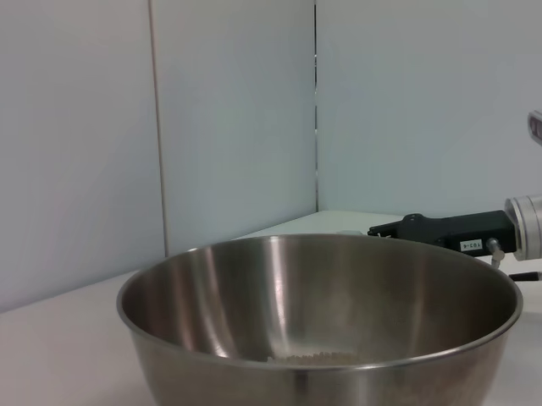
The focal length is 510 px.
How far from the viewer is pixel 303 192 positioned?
954 mm

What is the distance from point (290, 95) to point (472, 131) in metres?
0.299

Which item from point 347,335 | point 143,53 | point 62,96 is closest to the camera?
point 347,335

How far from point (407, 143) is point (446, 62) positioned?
5.55 inches

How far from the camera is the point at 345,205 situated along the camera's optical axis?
96.9 cm

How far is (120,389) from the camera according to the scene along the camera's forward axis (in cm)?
36.3

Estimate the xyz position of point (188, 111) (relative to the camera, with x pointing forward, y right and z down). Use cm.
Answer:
(69.7, -10.4, -12.7)

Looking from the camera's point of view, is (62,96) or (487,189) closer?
(62,96)

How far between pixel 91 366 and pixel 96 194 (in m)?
0.247

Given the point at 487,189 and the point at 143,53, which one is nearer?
the point at 143,53

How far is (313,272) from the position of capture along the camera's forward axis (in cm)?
39.9

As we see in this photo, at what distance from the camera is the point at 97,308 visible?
520 millimetres

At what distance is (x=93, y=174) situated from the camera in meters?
0.590

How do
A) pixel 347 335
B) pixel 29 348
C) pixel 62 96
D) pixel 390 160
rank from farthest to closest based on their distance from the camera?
pixel 390 160, pixel 62 96, pixel 29 348, pixel 347 335

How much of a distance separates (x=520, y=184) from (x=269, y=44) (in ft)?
1.451

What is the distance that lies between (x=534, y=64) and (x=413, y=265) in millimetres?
532

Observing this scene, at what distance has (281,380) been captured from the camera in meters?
0.197

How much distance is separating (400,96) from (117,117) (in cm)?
48.3

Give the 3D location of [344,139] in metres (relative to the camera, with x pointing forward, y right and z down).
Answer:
(0.944, 0.144, -0.121)

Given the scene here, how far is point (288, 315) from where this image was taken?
1.283 ft

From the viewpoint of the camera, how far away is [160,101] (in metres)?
0.656

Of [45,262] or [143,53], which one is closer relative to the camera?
[45,262]

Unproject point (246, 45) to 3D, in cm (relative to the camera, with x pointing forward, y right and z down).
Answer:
(77.9, -2.9, -24.1)
